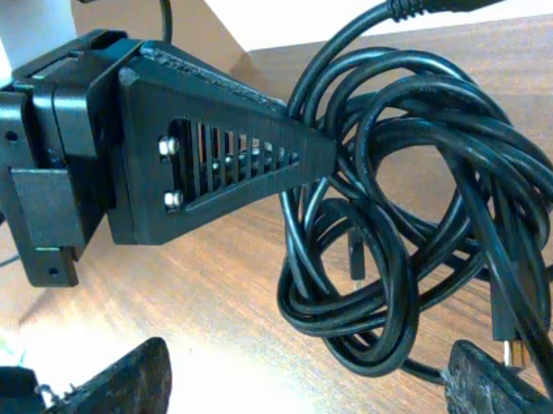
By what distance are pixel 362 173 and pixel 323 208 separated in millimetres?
26

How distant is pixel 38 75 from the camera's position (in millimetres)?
128

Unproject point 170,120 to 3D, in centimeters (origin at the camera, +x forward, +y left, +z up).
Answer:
(14.3, 3.5, 2.8)

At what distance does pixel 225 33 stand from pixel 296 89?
3.240 feet

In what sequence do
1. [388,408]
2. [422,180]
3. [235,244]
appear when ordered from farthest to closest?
1. [235,244]
2. [422,180]
3. [388,408]

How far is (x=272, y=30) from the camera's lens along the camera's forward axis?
37.54 inches

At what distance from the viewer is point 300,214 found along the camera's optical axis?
0.18 metres

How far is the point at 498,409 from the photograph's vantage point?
0.07 meters

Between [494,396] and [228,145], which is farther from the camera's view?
[228,145]

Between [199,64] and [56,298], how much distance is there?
84.8 cm

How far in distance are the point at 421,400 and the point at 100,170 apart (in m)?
0.32

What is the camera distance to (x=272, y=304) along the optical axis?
0.51m

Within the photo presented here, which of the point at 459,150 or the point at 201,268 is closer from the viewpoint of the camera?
the point at 459,150

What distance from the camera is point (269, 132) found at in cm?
15.5

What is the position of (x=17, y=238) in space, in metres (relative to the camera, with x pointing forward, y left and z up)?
(0.129, 0.075, -0.009)

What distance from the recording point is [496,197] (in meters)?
0.14

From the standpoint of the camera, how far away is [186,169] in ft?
0.52

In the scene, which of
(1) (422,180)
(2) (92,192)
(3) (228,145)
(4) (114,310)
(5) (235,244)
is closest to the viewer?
(2) (92,192)

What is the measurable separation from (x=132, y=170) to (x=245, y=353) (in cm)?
38.6

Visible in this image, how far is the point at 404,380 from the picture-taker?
35.9cm

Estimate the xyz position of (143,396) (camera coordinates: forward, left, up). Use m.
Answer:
(0.080, 0.025, -0.035)

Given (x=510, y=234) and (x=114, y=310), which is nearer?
(x=510, y=234)

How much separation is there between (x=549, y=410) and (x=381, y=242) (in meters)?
0.10
